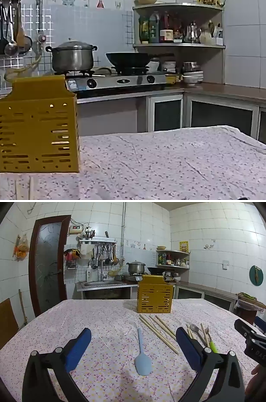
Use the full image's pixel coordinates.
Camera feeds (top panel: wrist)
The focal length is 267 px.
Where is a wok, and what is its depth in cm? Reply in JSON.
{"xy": [129, 60], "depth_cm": 167.3}
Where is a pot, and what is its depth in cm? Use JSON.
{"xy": [72, 57], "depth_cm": 142.6}
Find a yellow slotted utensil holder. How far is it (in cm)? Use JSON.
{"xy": [36, 132], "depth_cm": 43.3}
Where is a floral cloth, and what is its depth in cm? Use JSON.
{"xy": [226, 185], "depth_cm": 37.3}
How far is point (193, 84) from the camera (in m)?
2.00
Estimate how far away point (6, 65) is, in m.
1.53
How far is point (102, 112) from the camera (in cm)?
144.9
